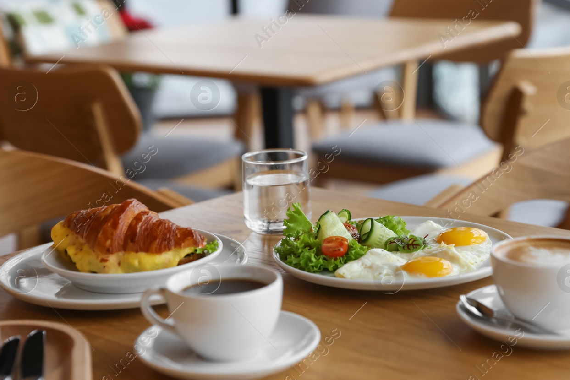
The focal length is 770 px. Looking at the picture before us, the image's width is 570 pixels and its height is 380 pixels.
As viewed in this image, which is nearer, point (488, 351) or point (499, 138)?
point (488, 351)

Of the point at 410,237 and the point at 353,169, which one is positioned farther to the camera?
the point at 353,169

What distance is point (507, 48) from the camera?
2703 mm

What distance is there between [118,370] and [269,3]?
4.71m

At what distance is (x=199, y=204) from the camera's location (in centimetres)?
106

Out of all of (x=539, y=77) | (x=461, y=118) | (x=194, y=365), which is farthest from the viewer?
(x=461, y=118)

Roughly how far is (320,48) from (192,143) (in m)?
0.52

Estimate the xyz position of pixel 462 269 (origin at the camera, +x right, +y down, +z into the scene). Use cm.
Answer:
(17, 8, 73)

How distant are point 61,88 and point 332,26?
1.11m

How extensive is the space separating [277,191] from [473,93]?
3715 millimetres

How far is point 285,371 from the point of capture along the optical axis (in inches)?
22.9

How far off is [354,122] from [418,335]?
4.34m

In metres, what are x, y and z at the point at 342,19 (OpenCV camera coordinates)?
(0.21, -0.62, 2.81)

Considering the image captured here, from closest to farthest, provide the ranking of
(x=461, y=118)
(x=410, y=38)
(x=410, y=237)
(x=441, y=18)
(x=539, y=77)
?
(x=410, y=237) < (x=539, y=77) < (x=410, y=38) < (x=441, y=18) < (x=461, y=118)

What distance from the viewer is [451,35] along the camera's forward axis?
2.27m

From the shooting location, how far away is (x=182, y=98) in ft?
17.0

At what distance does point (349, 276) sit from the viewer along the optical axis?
72 cm

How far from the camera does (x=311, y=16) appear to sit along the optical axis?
3118mm

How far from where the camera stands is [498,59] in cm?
276

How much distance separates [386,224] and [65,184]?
2.03ft

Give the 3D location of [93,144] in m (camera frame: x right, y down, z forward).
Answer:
(-0.46, -0.11, 1.88)

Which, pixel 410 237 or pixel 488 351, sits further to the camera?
pixel 410 237

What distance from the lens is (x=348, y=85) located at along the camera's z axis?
139 inches
